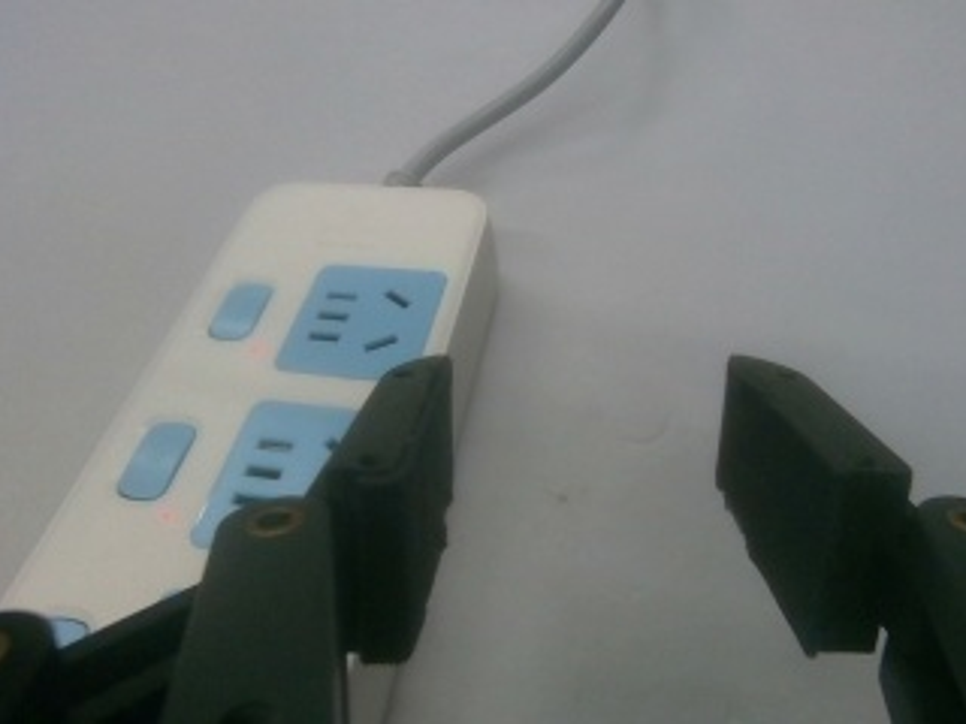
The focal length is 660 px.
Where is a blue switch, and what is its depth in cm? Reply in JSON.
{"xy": [152, 472], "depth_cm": 13.6}
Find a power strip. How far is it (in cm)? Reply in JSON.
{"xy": [345, 291], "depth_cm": 16.2}
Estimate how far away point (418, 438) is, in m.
0.080
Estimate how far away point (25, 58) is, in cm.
30.3
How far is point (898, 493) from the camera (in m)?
0.071
